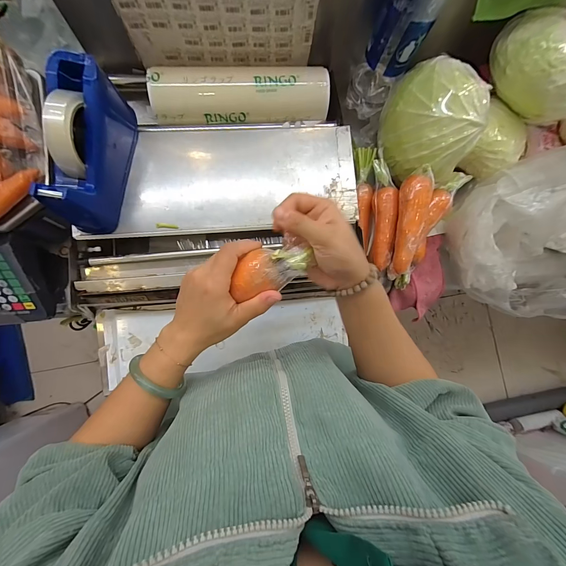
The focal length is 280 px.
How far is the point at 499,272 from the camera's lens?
0.50 metres

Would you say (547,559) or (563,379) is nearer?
(547,559)

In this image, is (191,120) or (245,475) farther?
(191,120)

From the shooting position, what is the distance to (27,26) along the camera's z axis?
1.06 metres

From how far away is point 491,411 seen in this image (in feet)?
4.82

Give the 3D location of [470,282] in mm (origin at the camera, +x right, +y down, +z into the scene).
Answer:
(370, 0, 551)

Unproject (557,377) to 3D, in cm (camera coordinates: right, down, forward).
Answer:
(133.1, 46.2, 134.9)

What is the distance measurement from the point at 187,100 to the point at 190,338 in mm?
424

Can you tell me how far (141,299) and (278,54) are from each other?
0.51 metres

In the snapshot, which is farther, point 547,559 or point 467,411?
point 467,411

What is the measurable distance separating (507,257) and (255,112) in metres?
0.54

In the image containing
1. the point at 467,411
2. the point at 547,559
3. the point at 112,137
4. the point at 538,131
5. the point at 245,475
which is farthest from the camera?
the point at 538,131

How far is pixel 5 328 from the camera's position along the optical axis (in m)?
1.18

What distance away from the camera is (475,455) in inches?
8.85

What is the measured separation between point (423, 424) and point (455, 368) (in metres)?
1.39

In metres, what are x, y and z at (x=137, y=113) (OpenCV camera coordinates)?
(-0.291, -0.336, 0.556)

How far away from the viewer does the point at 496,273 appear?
19.89 inches

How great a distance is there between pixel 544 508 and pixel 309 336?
339 mm

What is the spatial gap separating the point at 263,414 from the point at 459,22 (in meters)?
0.77

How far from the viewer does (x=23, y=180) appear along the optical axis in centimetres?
39.3

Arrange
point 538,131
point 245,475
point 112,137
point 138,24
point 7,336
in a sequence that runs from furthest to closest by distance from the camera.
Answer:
point 7,336, point 538,131, point 138,24, point 112,137, point 245,475

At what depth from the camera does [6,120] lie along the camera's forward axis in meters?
0.37

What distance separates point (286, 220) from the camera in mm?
274
